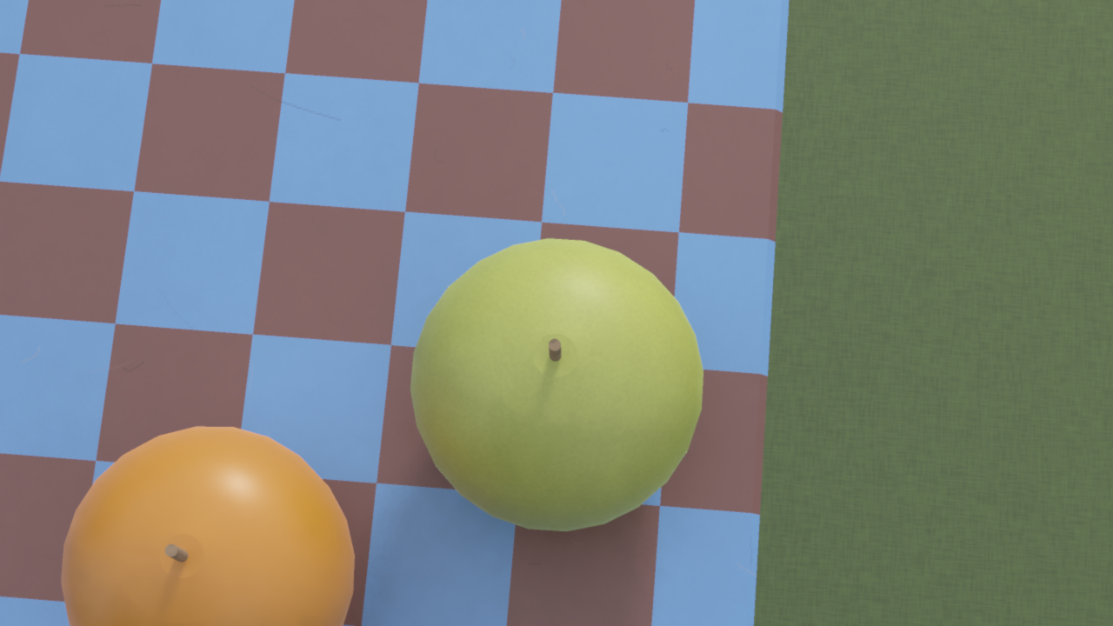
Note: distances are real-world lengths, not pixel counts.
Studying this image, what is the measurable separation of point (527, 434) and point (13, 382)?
0.453ft

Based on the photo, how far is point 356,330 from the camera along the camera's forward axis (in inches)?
17.48

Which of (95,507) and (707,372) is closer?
(95,507)

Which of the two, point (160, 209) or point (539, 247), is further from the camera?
point (160, 209)

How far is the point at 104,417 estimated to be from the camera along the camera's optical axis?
440 mm

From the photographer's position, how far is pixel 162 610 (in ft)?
1.22

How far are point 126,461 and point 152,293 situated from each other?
6.7 cm

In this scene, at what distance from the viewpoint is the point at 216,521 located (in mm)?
377

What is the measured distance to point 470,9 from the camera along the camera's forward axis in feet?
1.52

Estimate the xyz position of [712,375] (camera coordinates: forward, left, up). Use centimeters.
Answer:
(44.0, -3.7, -1.5)

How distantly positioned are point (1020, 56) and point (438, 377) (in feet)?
3.55

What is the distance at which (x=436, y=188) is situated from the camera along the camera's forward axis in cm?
45.2

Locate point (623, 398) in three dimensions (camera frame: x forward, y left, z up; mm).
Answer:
(382, -14, -18)

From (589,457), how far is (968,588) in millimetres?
966

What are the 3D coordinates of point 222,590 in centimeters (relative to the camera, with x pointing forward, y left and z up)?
(37.4, 6.7, -5.6)

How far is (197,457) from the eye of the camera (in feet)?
1.26

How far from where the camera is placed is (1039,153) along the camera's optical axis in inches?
53.80

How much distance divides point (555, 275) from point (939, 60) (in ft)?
3.45

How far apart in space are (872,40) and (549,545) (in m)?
1.02

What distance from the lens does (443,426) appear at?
0.39 m
